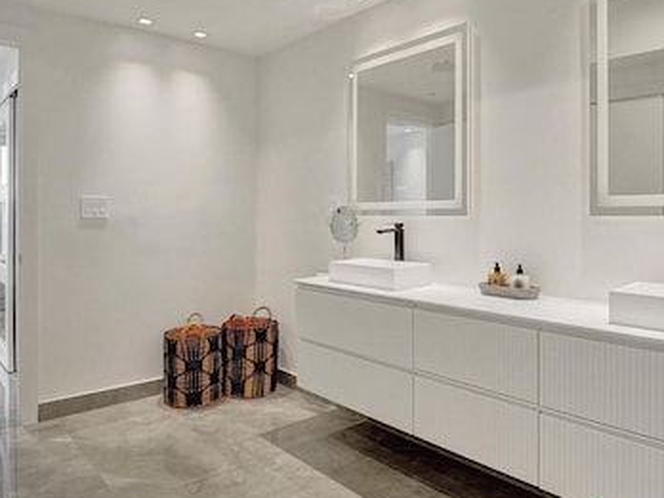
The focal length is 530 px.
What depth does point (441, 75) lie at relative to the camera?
283 cm

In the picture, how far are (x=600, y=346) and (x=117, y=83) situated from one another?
323 centimetres

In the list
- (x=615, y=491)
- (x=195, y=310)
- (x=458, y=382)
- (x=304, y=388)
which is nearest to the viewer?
(x=615, y=491)

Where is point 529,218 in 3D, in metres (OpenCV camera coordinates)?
(0.93, -0.15, 2.49)

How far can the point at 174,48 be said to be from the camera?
3718 mm

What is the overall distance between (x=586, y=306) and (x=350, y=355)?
1171 millimetres

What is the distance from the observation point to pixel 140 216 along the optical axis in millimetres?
3636

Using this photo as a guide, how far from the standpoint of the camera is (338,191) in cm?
354

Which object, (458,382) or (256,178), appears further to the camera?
(256,178)

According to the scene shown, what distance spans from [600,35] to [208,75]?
273cm

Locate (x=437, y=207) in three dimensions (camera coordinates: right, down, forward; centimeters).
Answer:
(58, -24, 288)

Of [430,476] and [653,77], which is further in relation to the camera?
[430,476]

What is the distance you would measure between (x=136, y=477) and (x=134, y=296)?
1.35 m

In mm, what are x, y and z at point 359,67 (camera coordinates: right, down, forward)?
(173, -1158, 3279)

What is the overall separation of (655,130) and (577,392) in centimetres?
107

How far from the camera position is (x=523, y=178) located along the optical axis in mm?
2499

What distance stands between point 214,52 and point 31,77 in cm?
129

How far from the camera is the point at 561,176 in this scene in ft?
7.75

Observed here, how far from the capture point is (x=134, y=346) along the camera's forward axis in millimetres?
3640

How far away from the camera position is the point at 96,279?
11.3 ft

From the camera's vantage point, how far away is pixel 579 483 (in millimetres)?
1910

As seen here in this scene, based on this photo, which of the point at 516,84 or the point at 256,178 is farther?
the point at 256,178

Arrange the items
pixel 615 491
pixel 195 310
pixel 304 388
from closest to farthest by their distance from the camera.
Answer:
pixel 615 491 → pixel 304 388 → pixel 195 310
